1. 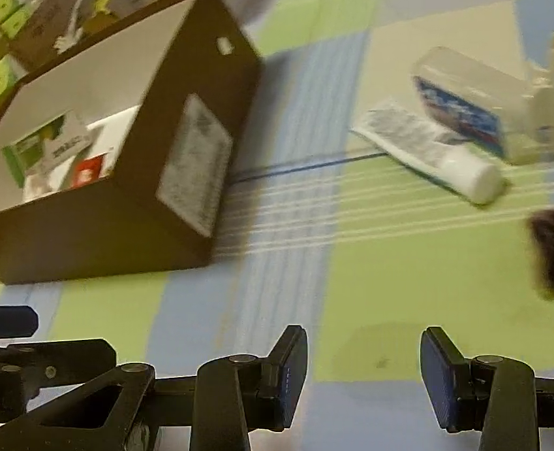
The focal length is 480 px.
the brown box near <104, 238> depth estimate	378 mm
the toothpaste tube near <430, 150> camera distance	316 mm
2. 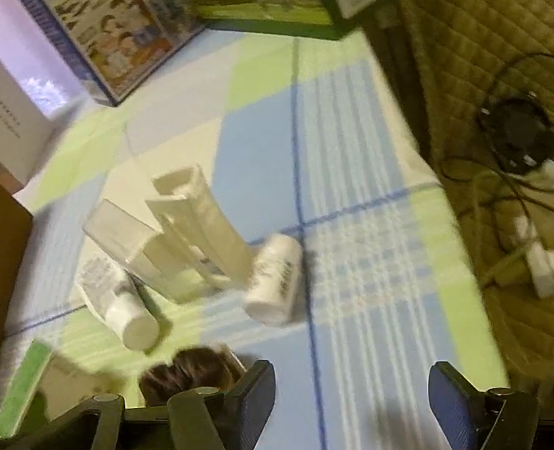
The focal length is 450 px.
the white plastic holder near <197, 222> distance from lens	250 mm
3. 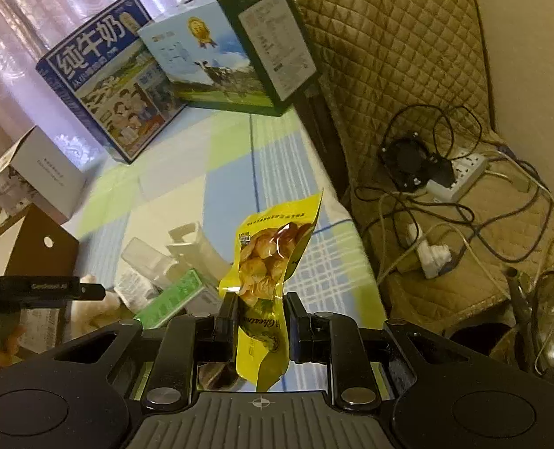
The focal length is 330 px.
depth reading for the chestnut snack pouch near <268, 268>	125 mm
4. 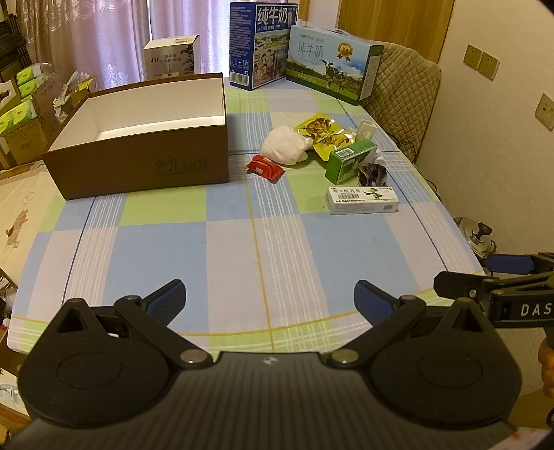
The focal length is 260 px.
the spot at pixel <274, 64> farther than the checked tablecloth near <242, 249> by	363 mm
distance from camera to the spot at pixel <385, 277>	342 mm
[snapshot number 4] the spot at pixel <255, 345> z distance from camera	275 mm
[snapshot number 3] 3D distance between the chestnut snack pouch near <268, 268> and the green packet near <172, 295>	188 mm
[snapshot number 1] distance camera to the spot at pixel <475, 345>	249 mm
